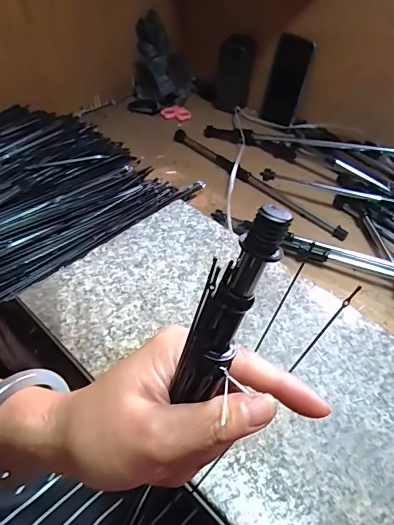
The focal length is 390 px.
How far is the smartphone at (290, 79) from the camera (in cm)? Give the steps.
Opposite edges: (299, 35), (272, 122)
Real size across the line of sight ≈ 16.5 cm
Size in the image = √((299 - 272)² + (122 - 35)²) = 91 px
Depth = focal length · real size / size in the image = 390 · 16.5 / 91 = 70.7 cm
